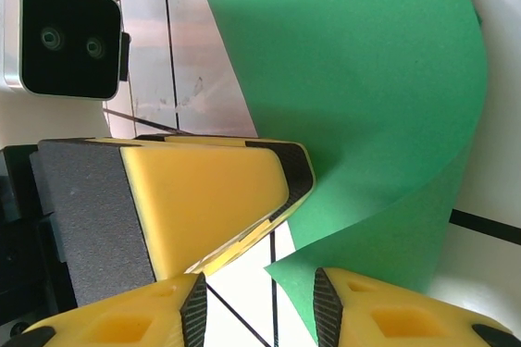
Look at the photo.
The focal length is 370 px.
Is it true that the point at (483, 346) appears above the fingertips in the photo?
no
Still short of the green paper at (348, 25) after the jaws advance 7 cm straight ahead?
no
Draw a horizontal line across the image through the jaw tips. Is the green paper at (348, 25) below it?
no
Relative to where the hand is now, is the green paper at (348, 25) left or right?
right
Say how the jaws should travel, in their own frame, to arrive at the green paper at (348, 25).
2.7 cm to the right, 5.8 cm up, 4.7 cm forward
